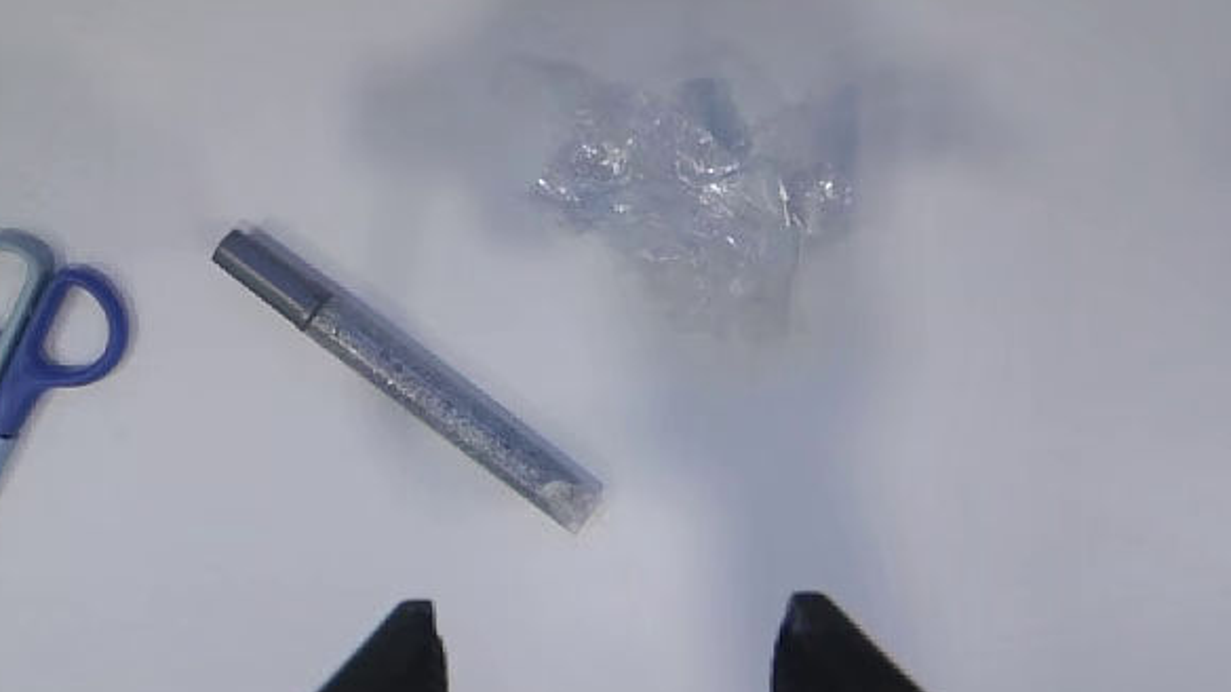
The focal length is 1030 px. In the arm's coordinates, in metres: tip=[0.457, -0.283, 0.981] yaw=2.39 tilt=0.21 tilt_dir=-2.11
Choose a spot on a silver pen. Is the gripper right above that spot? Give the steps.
Silver pen: pixel (321, 311)
Going straight down, the gripper lands at: (618, 353)
Offset right in the picture ≈ -0.084 m
Offset up in the picture ≈ 0.013 m
Picture right, in the arm's axes = (cos(yaw), sin(yaw)) = (cos(2.39), sin(2.39)) = (-0.731, 0.683)
Picture up, in the arm's axes = (-sin(yaw), cos(yaw)) = (-0.683, -0.731)
Move = offset right × picture right + offset up × picture up = -0.084 × (-0.731, 0.683) + 0.013 × (-0.683, -0.731) = (0.053, -0.067) m
Target = tip + move = (0.457, -0.283) + (0.053, -0.067) = (0.510, -0.350) m
Length of the move = √(0.053² + (-0.067)²) = 0.085 m
Lined up (within 0.02 m)? 0.085 ≥ 0.02, so no
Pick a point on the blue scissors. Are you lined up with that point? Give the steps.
Blue scissors: pixel (11, 366)
Going straight down, the gripper lands at: (618, 353)
Offset right in the picture ≈ -0.177 m
Offset up in the picture ≈ -0.004 m
Picture right, in the arm's axes = (cos(yaw), sin(yaw)) = (cos(2.39), sin(2.39)) = (-0.731, 0.683)
Picture up, in the arm's axes = (-sin(yaw), cos(yaw)) = (-0.683, -0.731)
Move = offset right × picture right + offset up × picture up = -0.177 × (-0.731, 0.683) + (-0.004) × (-0.683, -0.731) = (0.132, -0.118) m
Target = tip + move = (0.457, -0.283) + (0.132, -0.118) = (0.589, -0.401) m
Length of the move = √(0.132² + (-0.118)²) = 0.177 m
Lined up (within 0.02 m)? 0.177 ≥ 0.02, so no
